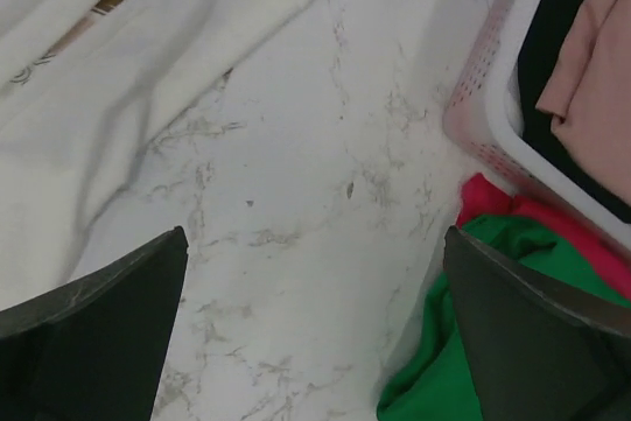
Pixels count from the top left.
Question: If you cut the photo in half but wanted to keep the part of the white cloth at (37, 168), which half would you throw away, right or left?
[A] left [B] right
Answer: B

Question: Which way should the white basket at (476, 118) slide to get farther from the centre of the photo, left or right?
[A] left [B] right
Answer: B

